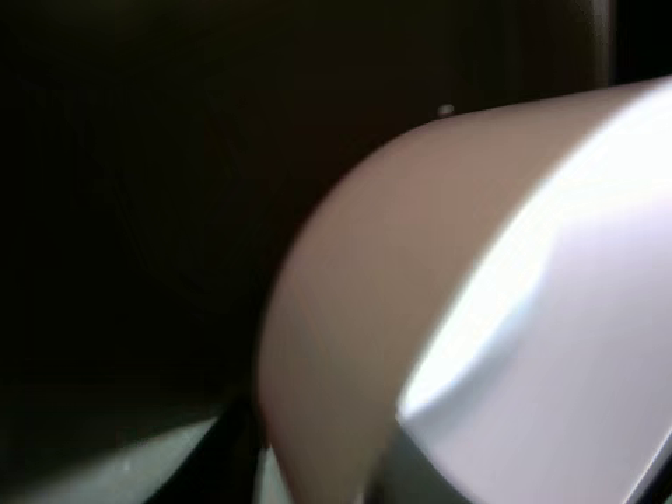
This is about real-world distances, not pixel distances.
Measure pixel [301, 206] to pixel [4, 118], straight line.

approximately 50 millimetres

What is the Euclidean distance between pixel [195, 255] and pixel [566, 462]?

approximately 108 millimetres

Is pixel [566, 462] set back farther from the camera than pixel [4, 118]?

yes

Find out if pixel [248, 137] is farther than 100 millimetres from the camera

no

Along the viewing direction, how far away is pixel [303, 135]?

approximately 85 millimetres

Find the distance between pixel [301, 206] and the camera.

approximately 89 millimetres

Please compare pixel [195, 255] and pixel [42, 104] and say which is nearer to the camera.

pixel [42, 104]

